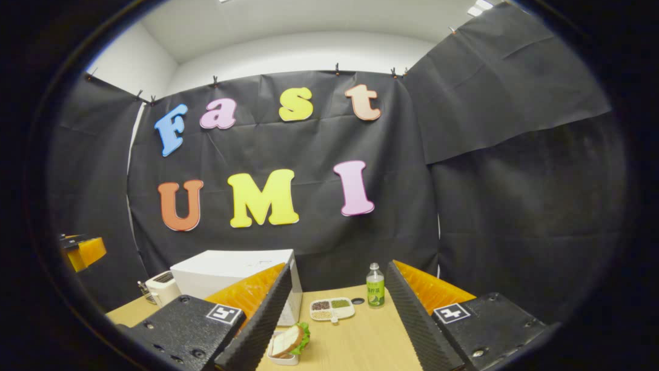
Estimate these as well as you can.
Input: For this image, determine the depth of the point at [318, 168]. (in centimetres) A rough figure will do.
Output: approx. 96 centimetres
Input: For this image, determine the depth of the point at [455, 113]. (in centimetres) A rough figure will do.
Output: approx. 74 centimetres
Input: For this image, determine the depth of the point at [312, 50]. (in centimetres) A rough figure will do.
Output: approx. 116 centimetres
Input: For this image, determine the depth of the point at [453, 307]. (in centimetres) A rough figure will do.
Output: approx. 6 centimetres
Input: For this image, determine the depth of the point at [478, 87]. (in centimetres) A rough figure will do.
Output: approx. 57 centimetres
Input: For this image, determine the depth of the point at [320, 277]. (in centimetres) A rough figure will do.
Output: approx. 87 centimetres
